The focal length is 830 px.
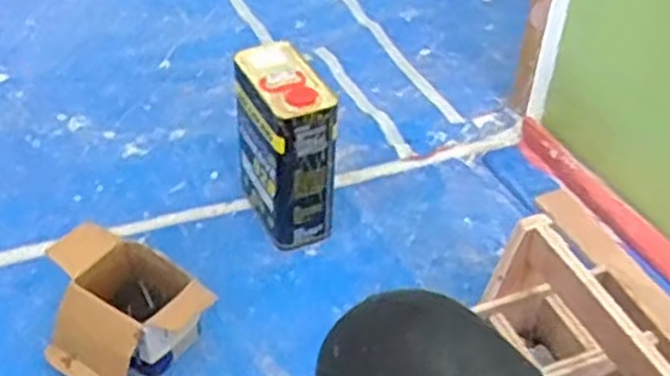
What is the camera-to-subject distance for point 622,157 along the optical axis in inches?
47.76

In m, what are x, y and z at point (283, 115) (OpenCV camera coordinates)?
(-0.065, -0.091, 1.041)

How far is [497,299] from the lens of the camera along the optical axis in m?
1.01

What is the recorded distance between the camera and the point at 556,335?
1.03 m

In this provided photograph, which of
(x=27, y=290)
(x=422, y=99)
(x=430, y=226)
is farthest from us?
(x=422, y=99)

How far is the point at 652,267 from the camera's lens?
1143 mm

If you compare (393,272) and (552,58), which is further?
(552,58)

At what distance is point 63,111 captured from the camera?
1.37 metres

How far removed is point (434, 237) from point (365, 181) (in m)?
0.16

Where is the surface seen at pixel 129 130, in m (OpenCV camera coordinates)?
(-0.336, -0.094, 1.348)

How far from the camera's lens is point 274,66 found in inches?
42.33

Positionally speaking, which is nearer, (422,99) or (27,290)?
(27,290)

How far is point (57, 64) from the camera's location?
1.46m

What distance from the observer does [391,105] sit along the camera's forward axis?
4.730 ft

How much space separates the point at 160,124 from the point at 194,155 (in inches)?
4.10

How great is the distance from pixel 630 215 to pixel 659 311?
0.546 ft

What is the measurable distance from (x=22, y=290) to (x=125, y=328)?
0.713 ft

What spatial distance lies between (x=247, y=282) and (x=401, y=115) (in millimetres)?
435

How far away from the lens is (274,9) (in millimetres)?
1649

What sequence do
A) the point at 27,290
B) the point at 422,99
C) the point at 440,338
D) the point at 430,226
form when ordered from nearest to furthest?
1. the point at 440,338
2. the point at 27,290
3. the point at 430,226
4. the point at 422,99

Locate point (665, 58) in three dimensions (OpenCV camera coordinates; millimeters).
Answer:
(426, -167, 1069)

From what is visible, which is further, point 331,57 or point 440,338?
point 331,57

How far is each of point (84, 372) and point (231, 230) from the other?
0.32 metres
